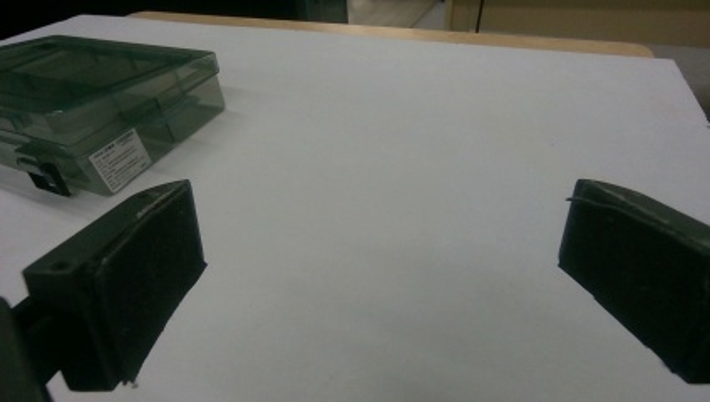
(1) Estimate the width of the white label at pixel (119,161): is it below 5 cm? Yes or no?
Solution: Yes.
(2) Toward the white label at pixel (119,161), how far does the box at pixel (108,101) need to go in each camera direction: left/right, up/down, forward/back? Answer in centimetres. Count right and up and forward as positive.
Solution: 0.9, -3.9, -0.3
